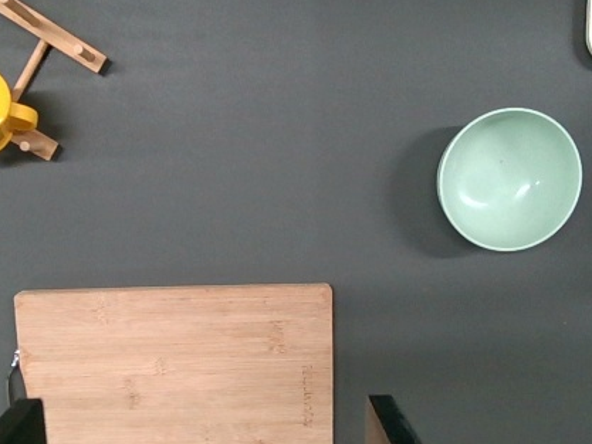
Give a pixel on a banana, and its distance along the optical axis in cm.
I can't find the banana in this picture.

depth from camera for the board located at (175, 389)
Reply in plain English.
The scene depth at the board located at (175, 389) is 57.5 cm.

